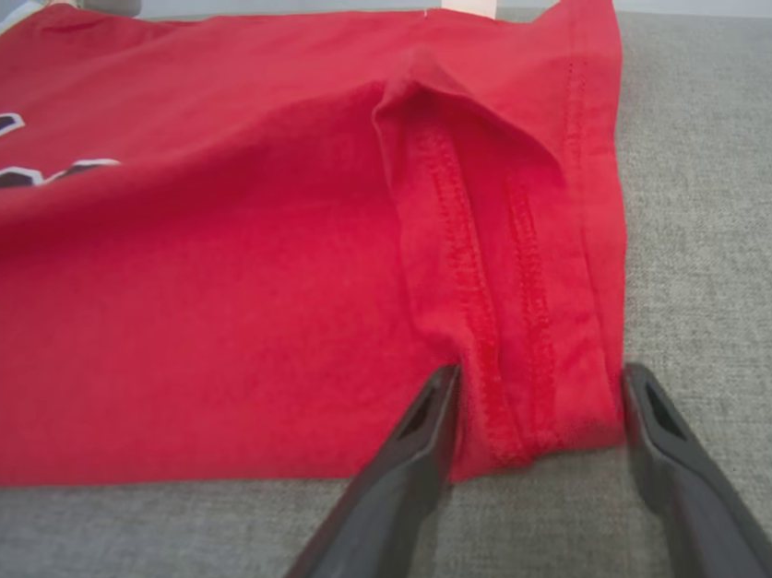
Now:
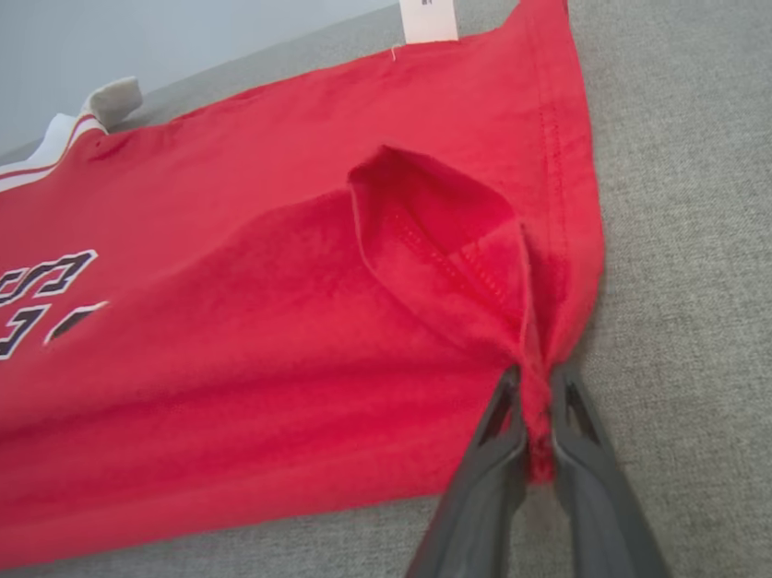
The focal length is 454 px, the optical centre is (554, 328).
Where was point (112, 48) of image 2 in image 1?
out of view
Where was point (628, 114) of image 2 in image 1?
out of view
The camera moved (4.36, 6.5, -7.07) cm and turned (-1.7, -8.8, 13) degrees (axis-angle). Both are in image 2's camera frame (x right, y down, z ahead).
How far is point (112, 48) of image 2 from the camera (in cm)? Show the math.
Same point in image 1: out of view, so can't triangulate
Estimated depth ≈ 45.5 cm
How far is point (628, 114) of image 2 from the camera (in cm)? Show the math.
Same point in image 1: out of view, so can't triangulate
Estimated depth ≈ 16.9 cm
